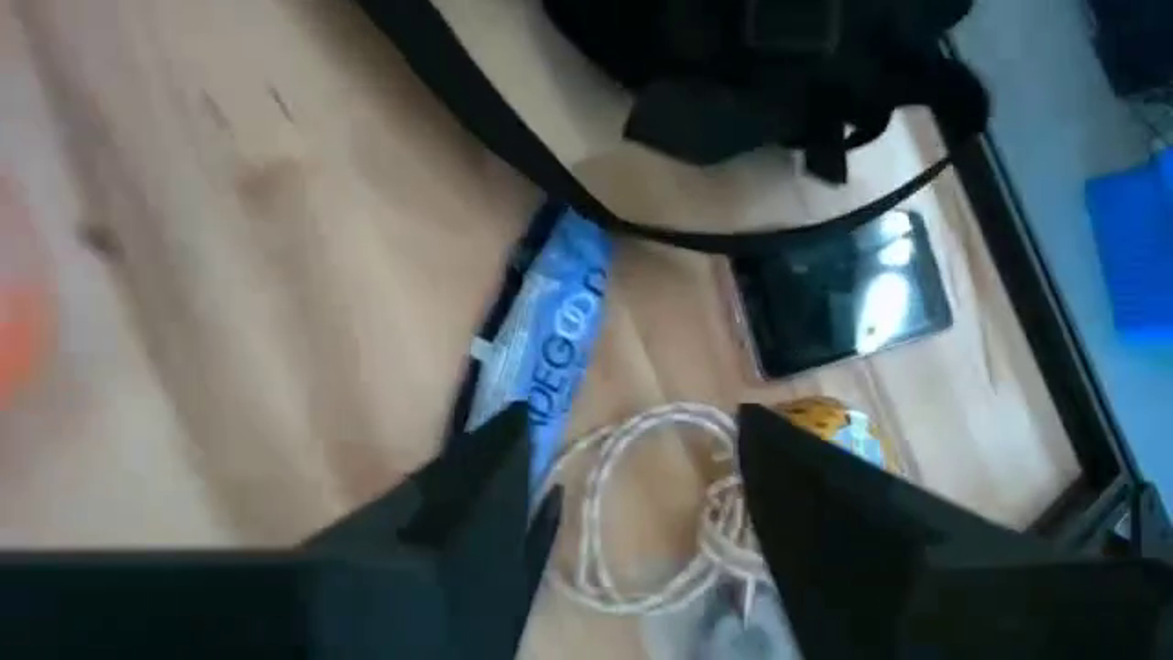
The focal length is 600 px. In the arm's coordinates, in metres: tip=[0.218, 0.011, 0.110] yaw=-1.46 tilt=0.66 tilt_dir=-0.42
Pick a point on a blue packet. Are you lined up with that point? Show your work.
Blue packet: pixel (558, 340)
Spot straight below the gripper: (489, 442)
Error right in the picture ≈ 0.026 m
Error up in the picture ≈ 0.040 m
Picture right, in the arm's axes = (cos(yaw), sin(yaw)) = (cos(-1.46), sin(-1.46)) = (0.111, -0.994)
Picture up, in the arm's axes = (-sin(yaw), cos(yaw)) = (0.994, 0.111)
Move = error right × picture right + error up × picture up = 0.026 × (0.111, -0.994) + 0.040 × (0.994, 0.111) = (0.043, -0.021) m
Target = tip + move = (0.218, 0.011) + (0.043, -0.021) = (0.261, -0.010) m
Distance to move = √(0.043² + (-0.021)²) = 0.048 m
Lined up (within 0.02 m)? 0.048 ≥ 0.02, so no
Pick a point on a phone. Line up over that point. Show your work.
Phone: pixel (844, 301)
Spot straight below the gripper: (489, 442)
Error right in the picture ≈ 0.187 m
Error up in the picture ≈ 0.075 m
Picture right, in the arm's axes = (cos(yaw), sin(yaw)) = (cos(-1.46), sin(-1.46)) = (0.111, -0.994)
Picture up, in the arm's axes = (-sin(yaw), cos(yaw)) = (0.994, 0.111)
Move = error right × picture right + error up × picture up = 0.187 × (0.111, -0.994) + 0.075 × (0.994, 0.111) = (0.095, -0.178) m
Target = tip + move = (0.218, 0.011) + (0.095, -0.178) = (0.313, -0.167) m
Distance to move = √(0.095² + (-0.178)²) = 0.202 m
Lined up before moving (within 0.02 m)? 0.202 ≥ 0.02, so no
